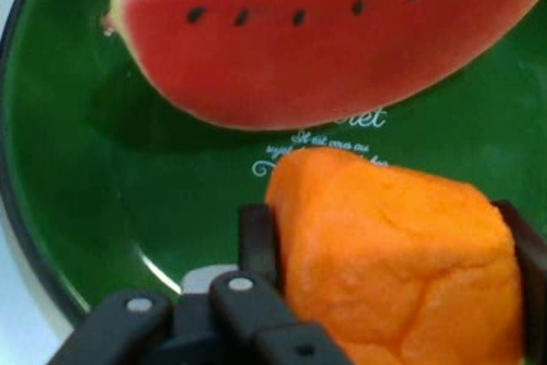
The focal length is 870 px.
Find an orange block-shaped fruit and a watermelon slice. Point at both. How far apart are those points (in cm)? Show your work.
Orange block-shaped fruit: pixel (398, 257), depth ≈ 15.1 cm
Watermelon slice: pixel (330, 25), depth ≈ 27.1 cm
Difference across the image ≈ 5.0 cm
Depth difference = 27.1 - 15.1 = 12.0 cm
Distance = √(difference across the image² + depth difference²) = √(5.0² + 12.0²) = 13.0 cm
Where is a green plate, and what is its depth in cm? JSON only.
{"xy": [125, 190], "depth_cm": 31.0}
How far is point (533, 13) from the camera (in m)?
0.327
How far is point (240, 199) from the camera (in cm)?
31.0
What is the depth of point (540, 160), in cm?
31.4
